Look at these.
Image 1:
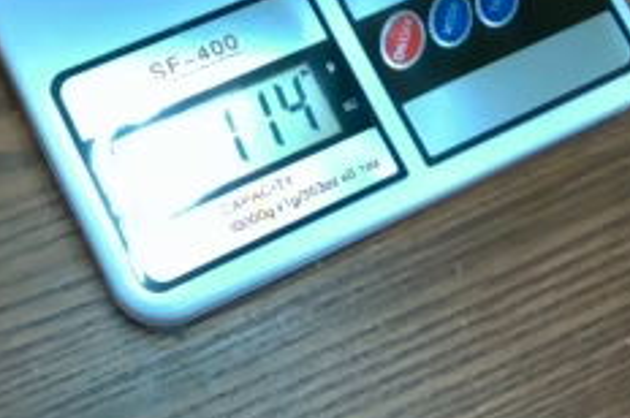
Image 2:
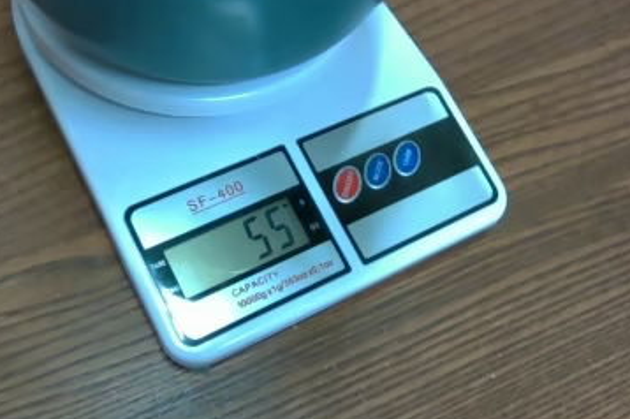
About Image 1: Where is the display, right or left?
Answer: left
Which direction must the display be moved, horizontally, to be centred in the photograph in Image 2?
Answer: right
